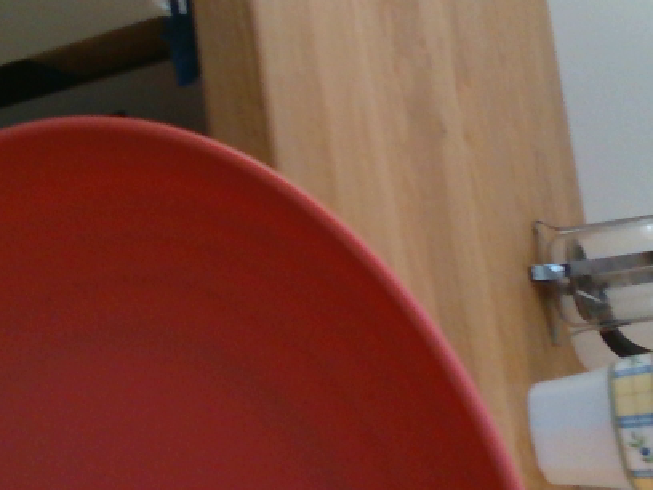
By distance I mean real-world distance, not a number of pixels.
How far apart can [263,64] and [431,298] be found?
0.165 meters

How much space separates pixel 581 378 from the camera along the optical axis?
57.3cm

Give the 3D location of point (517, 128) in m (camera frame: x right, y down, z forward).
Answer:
(0.137, -0.084, 0.699)

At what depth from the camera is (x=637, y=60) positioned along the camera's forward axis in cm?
86.1

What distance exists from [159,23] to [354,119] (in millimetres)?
97

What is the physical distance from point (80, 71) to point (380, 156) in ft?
0.463

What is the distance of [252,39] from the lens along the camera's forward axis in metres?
0.367

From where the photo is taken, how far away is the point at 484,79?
0.641m

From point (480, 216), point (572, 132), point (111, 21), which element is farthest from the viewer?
point (572, 132)

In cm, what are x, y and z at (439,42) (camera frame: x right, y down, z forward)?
(6.6, -11.9, 56.7)

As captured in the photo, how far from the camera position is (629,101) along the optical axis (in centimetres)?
86.1

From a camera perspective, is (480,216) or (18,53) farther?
(480,216)

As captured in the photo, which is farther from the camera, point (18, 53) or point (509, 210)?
point (509, 210)

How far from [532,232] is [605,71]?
0.876 feet

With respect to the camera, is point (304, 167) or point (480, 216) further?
point (480, 216)

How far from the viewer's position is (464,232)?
0.546m

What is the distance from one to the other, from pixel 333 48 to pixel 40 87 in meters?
0.134

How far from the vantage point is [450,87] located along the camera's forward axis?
0.574m

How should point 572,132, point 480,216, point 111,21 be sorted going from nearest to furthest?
point 111,21 → point 480,216 → point 572,132

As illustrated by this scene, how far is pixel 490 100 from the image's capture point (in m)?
0.647

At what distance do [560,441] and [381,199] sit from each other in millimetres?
212

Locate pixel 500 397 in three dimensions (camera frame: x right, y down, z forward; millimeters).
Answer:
(96, 85, 548)

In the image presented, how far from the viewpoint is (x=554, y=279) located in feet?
2.103
